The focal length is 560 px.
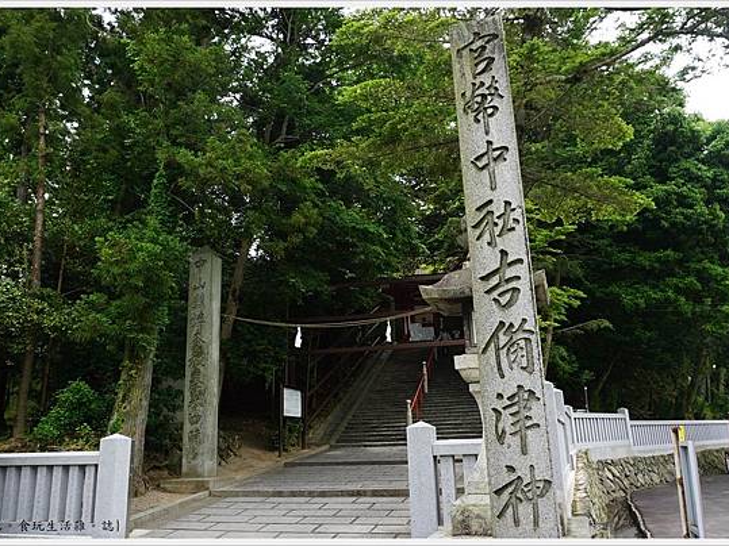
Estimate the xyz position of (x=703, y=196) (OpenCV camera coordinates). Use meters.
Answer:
(9.25, -2.08, 15.34)

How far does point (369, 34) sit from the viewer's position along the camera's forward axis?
703 centimetres

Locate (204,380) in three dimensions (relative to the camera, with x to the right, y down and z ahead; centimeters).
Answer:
(-280, 189, 992)

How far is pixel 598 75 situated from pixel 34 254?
29.4 feet

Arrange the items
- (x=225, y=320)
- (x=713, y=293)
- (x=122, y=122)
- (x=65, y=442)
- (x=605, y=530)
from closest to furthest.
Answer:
(x=605, y=530)
(x=65, y=442)
(x=122, y=122)
(x=225, y=320)
(x=713, y=293)

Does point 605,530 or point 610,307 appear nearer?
point 605,530

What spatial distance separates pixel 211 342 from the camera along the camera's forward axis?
33.0 ft

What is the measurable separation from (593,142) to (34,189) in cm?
985

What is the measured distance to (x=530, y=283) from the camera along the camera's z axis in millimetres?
4438

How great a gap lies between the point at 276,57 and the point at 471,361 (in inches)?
398

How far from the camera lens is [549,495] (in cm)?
411

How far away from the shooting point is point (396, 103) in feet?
25.4

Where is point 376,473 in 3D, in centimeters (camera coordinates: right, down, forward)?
(23, 372, 1047)

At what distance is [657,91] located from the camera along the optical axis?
8.22 m

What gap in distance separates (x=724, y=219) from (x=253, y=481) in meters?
13.7

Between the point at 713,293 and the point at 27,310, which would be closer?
the point at 27,310

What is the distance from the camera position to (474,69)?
16.1 feet

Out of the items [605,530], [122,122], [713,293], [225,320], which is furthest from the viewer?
[713,293]

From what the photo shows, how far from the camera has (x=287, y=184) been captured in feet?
36.5

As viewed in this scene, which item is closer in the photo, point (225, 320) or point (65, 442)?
point (65, 442)

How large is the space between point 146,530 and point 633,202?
7450 mm

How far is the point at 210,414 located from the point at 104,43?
7.79 m

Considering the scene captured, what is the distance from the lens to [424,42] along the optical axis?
7152mm
